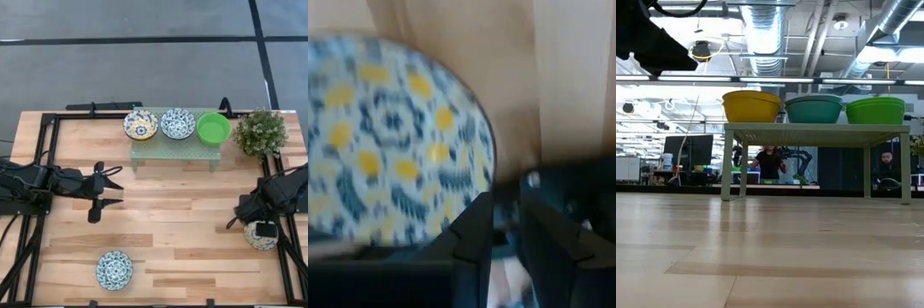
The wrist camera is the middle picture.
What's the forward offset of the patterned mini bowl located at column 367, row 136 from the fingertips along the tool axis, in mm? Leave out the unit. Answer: 69
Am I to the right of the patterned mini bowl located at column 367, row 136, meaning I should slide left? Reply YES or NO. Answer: YES
